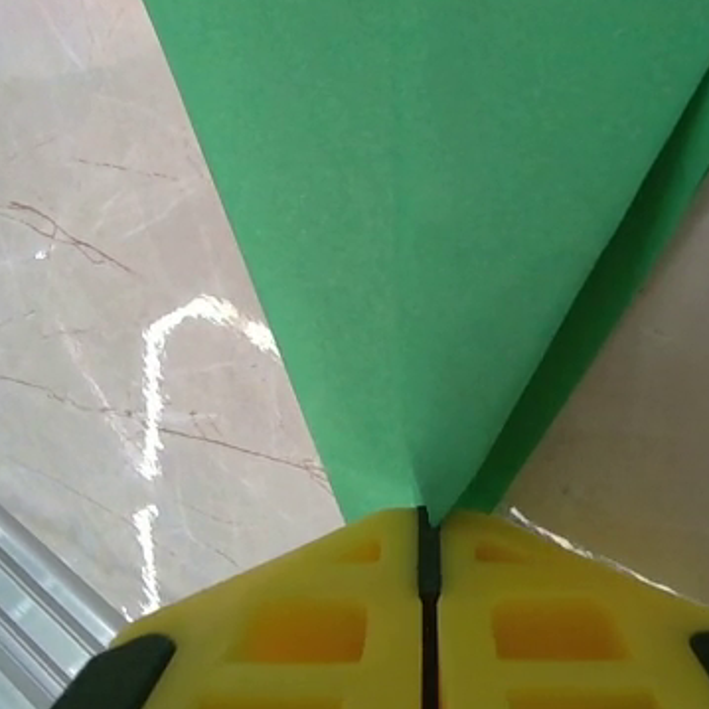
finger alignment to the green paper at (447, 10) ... right by 1mm; up by 61mm
